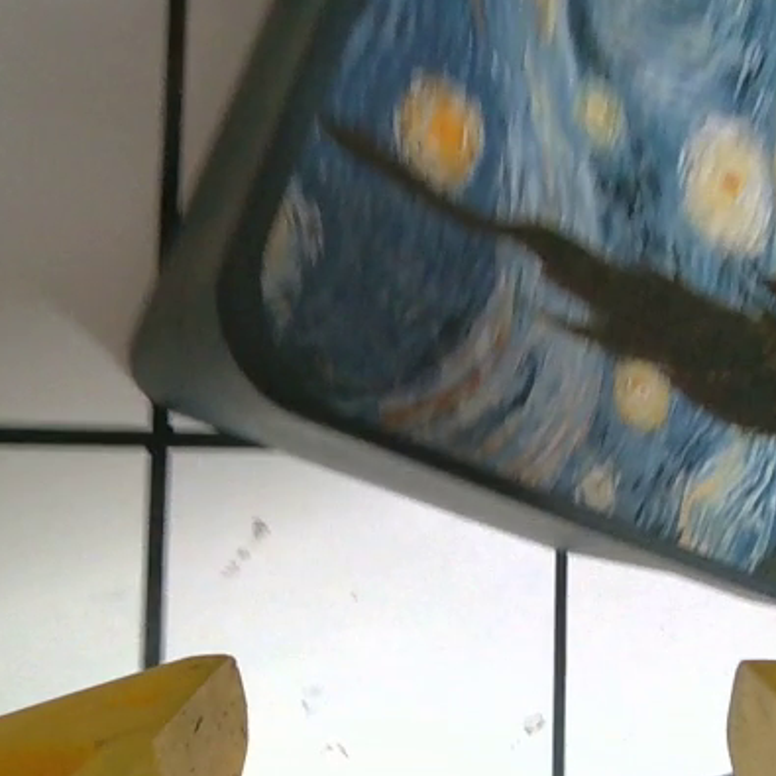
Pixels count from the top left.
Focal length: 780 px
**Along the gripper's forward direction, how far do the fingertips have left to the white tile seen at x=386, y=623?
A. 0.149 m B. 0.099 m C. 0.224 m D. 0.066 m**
D.

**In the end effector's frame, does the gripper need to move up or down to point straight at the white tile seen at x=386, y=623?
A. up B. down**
B.

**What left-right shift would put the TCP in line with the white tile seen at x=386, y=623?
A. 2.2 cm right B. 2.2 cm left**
B.

